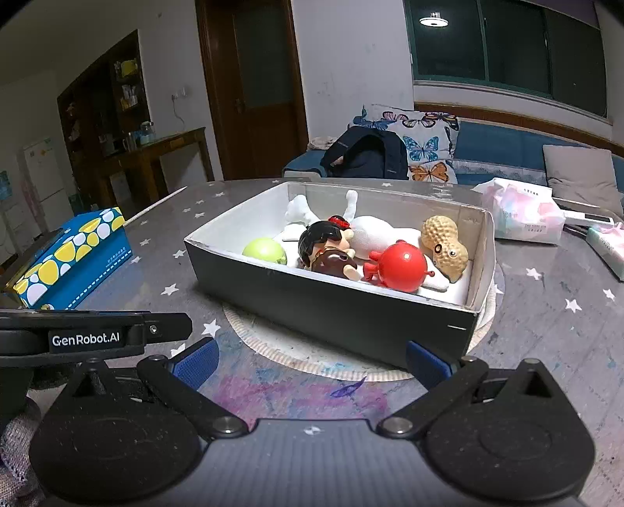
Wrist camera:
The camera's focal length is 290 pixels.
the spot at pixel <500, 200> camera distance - 0.33m
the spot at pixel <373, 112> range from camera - 1.60m
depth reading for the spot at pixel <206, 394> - 0.21m
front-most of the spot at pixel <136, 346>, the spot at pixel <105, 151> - the spot at pixel <136, 346>
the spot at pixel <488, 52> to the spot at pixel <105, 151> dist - 4.94m
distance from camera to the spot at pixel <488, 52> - 1.61m
